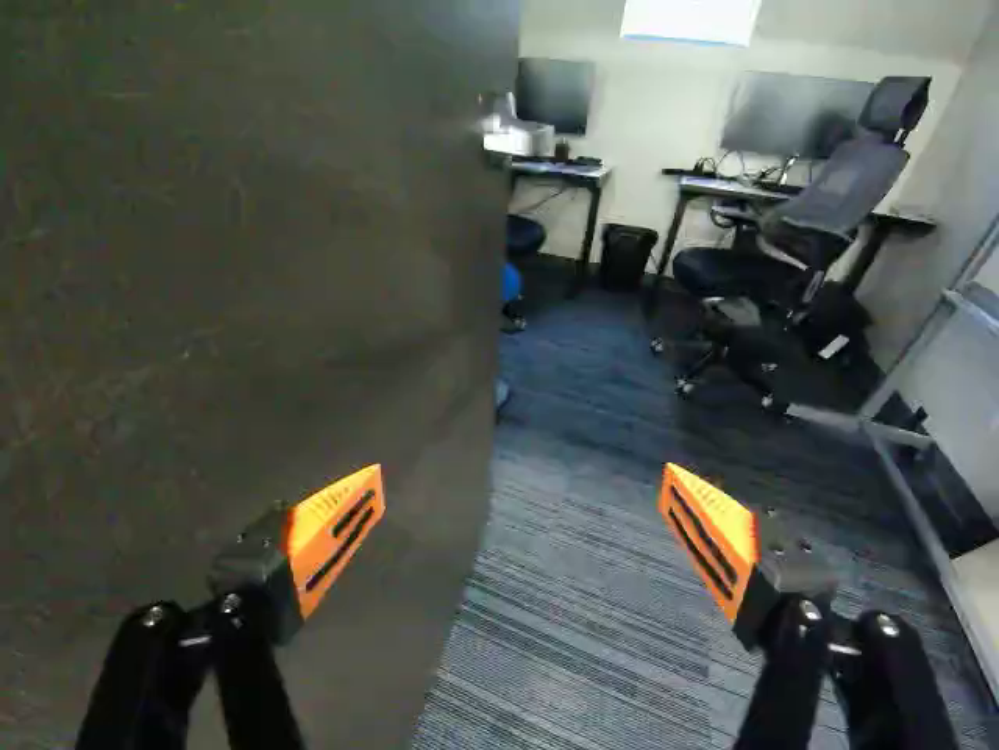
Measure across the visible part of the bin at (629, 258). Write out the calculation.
Actual size ≈ 31.9 cm
Endpoints: (602, 255), (647, 261)
Size in pixels = sqrt((647 - 602)^2 + (261 - 255)^2) = 45 px
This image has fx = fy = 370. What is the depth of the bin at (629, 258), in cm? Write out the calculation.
Distance from the camera = focal length * actual size / size in pixels = 370 * 31.9 / 45 = 262.3 cm
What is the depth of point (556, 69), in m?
2.206
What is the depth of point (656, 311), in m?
2.486
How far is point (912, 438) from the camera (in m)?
1.473
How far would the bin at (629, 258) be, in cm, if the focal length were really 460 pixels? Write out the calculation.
Distance from the camera = focal length * actual size / size in pixels = 460 * 31.9 / 45 = 326.1 cm
